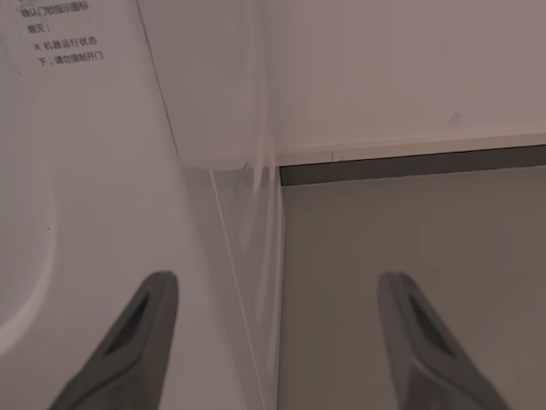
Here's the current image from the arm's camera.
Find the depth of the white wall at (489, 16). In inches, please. approximately 31.0 in
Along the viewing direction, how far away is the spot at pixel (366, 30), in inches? approximately 32.3 in
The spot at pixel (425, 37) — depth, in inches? approximately 32.2 in
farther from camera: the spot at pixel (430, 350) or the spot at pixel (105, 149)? the spot at pixel (105, 149)
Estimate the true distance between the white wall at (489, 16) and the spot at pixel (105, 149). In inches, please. approximately 28.1 in
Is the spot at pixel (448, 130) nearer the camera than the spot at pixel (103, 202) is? no
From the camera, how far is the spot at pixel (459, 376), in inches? approximately 3.2 in
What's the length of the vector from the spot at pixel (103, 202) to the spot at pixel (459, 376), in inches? approximately 9.2 in
